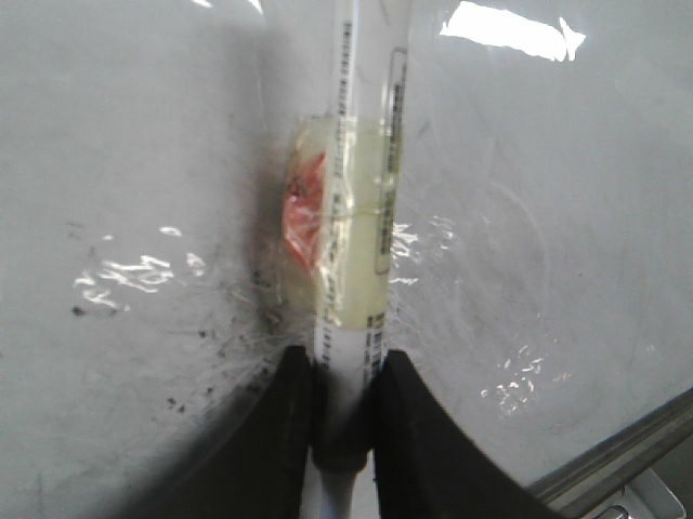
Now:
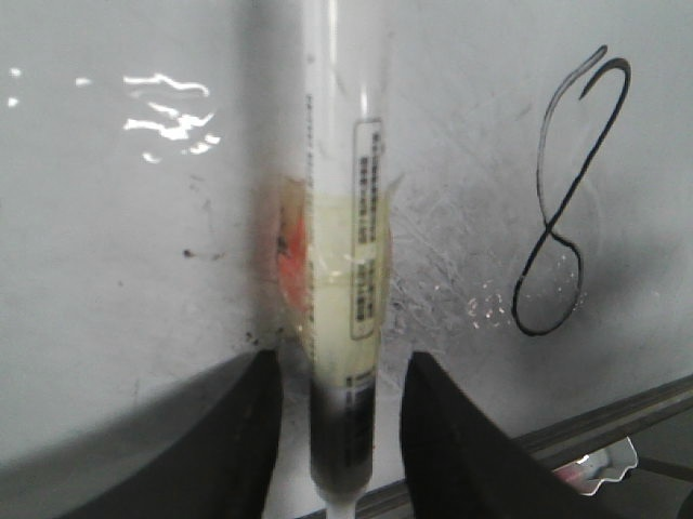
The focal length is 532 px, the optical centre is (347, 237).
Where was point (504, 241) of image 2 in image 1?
[443, 263]
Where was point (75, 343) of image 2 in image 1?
out of view
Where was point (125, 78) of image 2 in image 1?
out of view
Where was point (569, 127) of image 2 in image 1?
[475, 142]
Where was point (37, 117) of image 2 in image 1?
out of view
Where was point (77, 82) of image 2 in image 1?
out of view
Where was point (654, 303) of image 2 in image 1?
[626, 312]
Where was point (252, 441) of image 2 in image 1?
on the gripper
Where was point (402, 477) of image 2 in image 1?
on the gripper
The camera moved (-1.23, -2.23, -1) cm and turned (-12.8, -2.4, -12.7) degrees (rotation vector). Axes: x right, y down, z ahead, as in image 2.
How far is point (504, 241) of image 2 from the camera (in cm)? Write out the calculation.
Match in image 1: (443, 263)
Lens distortion: small
With the camera's turn undone = (443, 263) rotated by (12.8, 2.4, 12.7) degrees = (472, 167)
Shift in y = 167 - 241 = -74 px
Pixels from centre = 167 - 237 = -70 px
Depth = (focal length * move down - pixels from centre * move ahead) / shift = (532 * (-2.23) - (-70) * (-1)) / (-74) = (-1186.36 - 70) / (-74) = -1256.36 / (-74) = 17.0 cm
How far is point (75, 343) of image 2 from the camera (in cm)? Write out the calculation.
Match in image 1: out of view, so can't triangulate
Estimated depth: about 10.5 cm
